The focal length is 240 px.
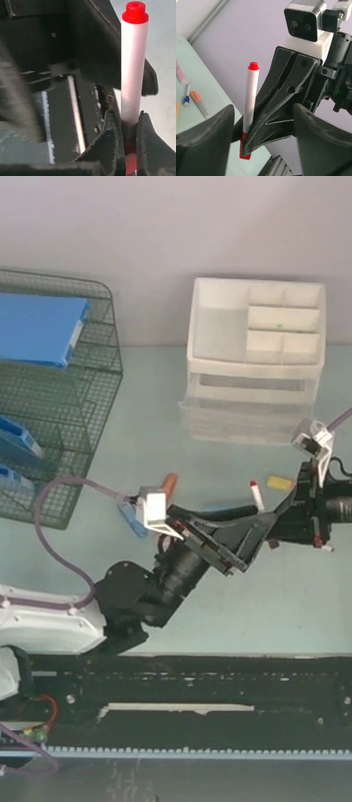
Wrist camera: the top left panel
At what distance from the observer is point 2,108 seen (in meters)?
0.121

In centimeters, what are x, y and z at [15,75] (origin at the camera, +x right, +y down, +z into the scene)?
(-2.8, -0.5, 10.3)

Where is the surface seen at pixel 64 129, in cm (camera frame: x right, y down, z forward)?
(-4.1, 8.0, 47.5)

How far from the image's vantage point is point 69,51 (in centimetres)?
18.5

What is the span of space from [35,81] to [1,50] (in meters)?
0.062

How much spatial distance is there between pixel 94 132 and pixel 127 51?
1.173 ft

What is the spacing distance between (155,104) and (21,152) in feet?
0.981

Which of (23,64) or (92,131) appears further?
(92,131)

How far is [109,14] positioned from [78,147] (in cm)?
33.8

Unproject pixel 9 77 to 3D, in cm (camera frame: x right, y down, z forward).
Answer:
(-3.0, -0.4, 10.2)

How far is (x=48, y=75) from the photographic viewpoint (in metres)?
0.175

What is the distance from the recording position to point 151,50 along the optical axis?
42.4 centimetres

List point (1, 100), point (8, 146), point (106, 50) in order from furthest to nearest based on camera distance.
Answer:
point (8, 146) → point (106, 50) → point (1, 100)

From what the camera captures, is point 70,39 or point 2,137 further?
point 2,137

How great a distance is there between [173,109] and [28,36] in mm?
271

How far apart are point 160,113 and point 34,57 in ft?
0.864

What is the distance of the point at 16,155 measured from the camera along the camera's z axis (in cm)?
53.1

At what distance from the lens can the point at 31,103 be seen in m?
0.098

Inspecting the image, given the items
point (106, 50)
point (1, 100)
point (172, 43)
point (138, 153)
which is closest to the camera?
point (138, 153)

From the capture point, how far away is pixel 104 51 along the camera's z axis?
0.149 metres

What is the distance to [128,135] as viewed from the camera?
4.01 inches

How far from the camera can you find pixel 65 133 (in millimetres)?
472

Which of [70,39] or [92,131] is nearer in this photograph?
[70,39]
